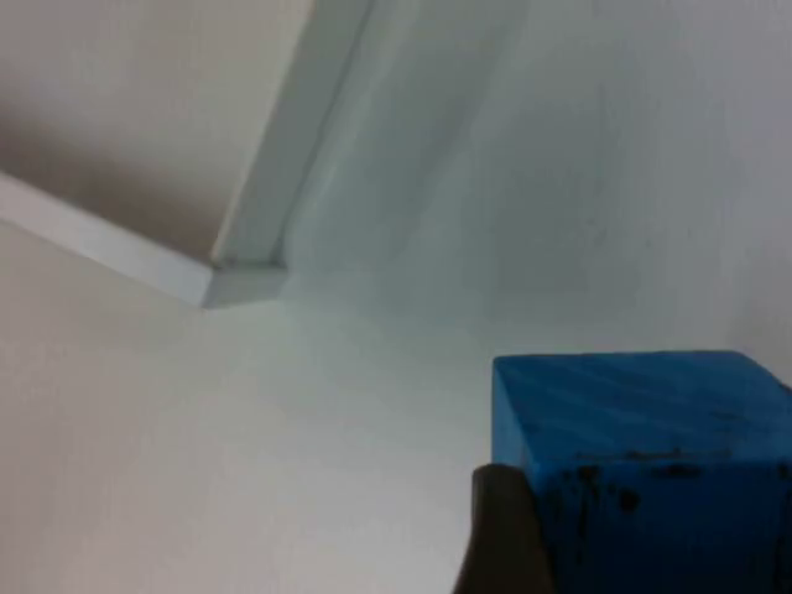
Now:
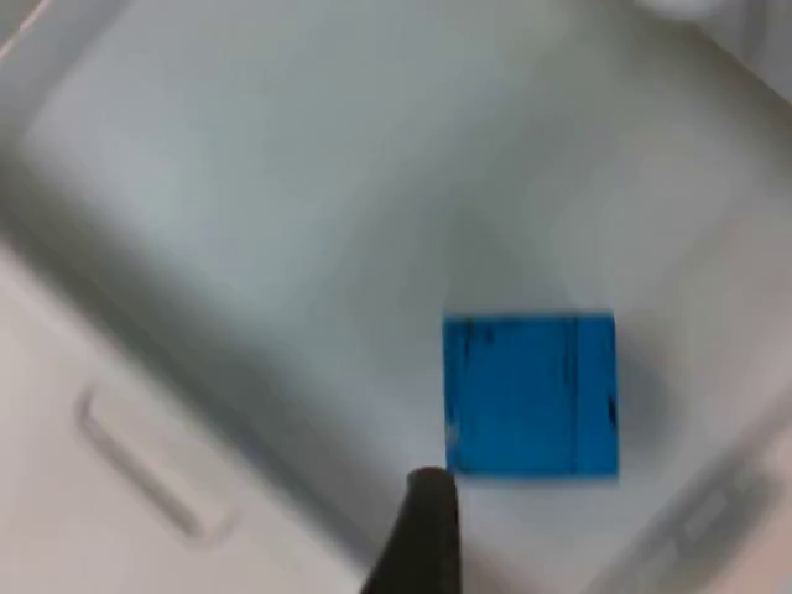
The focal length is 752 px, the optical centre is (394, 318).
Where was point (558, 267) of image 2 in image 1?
out of view
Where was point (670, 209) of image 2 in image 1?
out of view
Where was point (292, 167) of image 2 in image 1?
out of view
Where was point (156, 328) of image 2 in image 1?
out of view
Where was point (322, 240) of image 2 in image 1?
out of view
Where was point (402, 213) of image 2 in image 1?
out of view
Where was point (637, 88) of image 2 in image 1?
out of view
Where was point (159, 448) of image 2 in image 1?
out of view
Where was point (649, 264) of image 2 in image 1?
out of view
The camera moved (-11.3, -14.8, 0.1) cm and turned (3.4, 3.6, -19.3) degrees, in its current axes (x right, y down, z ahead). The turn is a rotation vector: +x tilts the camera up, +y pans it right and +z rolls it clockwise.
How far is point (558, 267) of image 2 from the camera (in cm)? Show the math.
Match in image 1: out of view, so can't triangulate
Depth by eye ≈ 28.2 cm
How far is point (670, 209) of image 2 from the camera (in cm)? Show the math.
Match in image 1: out of view, so can't triangulate
Depth by eye ≈ 27.2 cm
